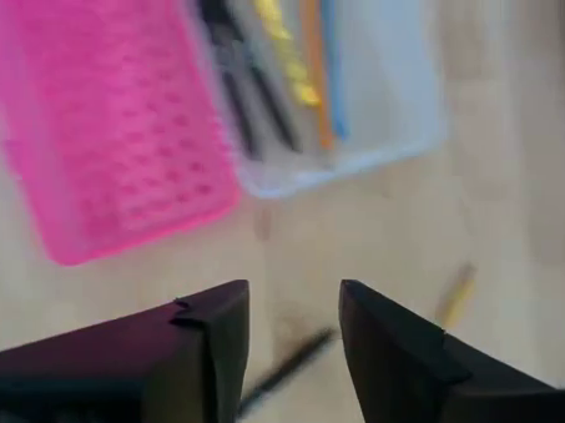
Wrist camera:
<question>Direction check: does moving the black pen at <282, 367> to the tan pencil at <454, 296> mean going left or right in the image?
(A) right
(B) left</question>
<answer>A</answer>
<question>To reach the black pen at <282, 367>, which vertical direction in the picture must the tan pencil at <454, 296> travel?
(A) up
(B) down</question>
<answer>B</answer>
